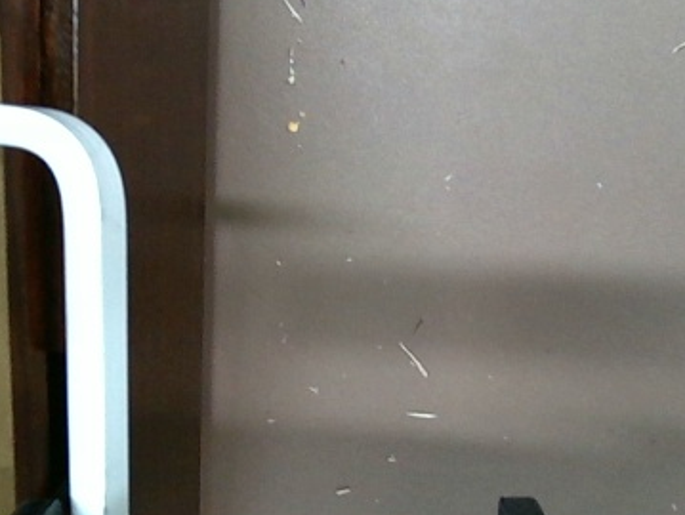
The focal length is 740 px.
In this picture, how far from the camera is point <609, 403>?
A) 2366 millimeters
B) 577 millimeters
C) 285 millimeters
D) 1169 millimeters
Answer:
C)
Tell me the distance from the camera to the handle located at <92, 346>.
A) 92 millimeters
B) 134 millimeters
Answer:
B)
I'm checking: point <416, 319> further than 100 millimeters from the camera?
A) Yes
B) No
Answer:
A)
